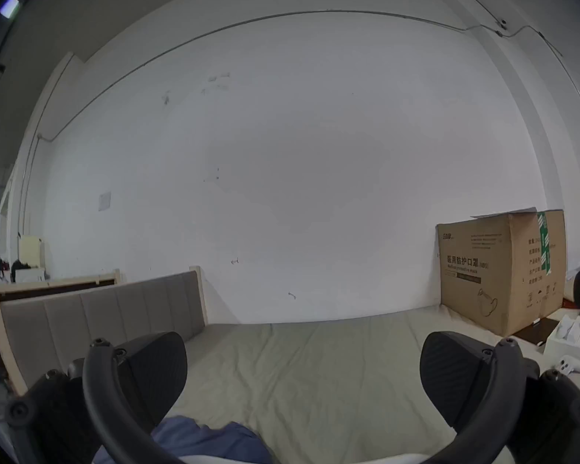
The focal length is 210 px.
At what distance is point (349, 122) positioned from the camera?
119.1 cm

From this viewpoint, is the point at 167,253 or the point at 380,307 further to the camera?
the point at 167,253

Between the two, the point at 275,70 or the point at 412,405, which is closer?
the point at 412,405

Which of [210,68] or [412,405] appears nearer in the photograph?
[412,405]

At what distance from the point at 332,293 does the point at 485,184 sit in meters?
1.321

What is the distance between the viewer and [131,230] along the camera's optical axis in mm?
1414

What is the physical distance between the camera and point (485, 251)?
0.644 meters

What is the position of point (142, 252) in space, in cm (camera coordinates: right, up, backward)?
(-115.7, -15.2, -138.5)

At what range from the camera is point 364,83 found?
1184mm

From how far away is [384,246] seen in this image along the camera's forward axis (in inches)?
44.37

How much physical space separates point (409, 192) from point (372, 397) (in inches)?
43.22

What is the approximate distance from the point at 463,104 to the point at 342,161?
1166 millimetres

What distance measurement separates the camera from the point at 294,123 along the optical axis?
1249 millimetres

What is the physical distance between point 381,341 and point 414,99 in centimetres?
153.5

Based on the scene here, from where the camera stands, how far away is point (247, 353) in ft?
2.640

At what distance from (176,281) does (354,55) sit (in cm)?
197.5

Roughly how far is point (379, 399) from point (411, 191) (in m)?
1.108

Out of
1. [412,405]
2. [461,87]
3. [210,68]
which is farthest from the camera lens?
[210,68]

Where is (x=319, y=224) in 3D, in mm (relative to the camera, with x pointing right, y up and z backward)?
(166, 45, -1192)

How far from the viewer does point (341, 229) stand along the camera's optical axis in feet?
3.839

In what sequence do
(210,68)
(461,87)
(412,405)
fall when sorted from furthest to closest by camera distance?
1. (210,68)
2. (461,87)
3. (412,405)

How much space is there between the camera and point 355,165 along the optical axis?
1.174 meters

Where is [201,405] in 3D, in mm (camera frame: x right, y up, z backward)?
(-271, -509, -446)
